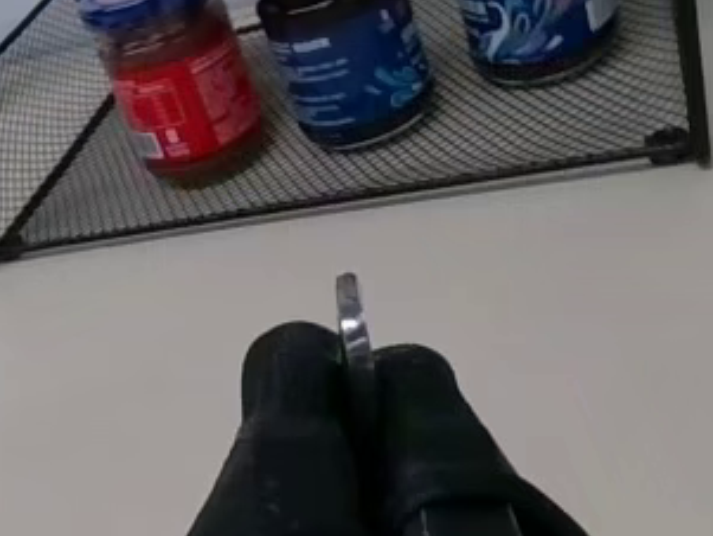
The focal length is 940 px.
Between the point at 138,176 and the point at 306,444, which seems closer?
the point at 306,444

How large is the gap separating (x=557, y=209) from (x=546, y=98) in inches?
2.79

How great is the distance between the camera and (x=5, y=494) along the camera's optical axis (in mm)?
277

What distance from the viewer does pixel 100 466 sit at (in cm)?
27.6

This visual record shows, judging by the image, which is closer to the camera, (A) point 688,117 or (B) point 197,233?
(A) point 688,117

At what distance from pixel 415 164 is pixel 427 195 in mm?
19

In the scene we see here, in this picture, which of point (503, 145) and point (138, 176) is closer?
point (503, 145)

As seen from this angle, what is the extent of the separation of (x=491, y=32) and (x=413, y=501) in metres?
0.315

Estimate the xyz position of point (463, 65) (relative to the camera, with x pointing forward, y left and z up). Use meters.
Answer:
(0.407, -0.044, 0.085)

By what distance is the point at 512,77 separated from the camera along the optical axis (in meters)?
0.372

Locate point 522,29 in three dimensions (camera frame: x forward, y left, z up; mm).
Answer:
(355, -60, 87)

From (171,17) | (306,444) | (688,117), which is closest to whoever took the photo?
(306,444)

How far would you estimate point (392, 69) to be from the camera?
357 mm

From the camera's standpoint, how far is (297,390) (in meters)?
0.083

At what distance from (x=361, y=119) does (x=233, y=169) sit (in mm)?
61

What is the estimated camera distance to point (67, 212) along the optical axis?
1.356ft

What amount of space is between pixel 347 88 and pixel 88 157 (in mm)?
161

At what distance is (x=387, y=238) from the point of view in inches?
12.79

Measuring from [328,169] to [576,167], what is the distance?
98 mm

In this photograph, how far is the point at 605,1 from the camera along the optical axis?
35.8 centimetres

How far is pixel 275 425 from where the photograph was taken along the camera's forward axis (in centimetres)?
7.6

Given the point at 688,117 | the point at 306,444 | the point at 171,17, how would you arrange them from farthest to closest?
the point at 171,17 > the point at 688,117 > the point at 306,444

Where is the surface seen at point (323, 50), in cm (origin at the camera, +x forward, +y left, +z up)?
(34.9, 1.3, 7.9)
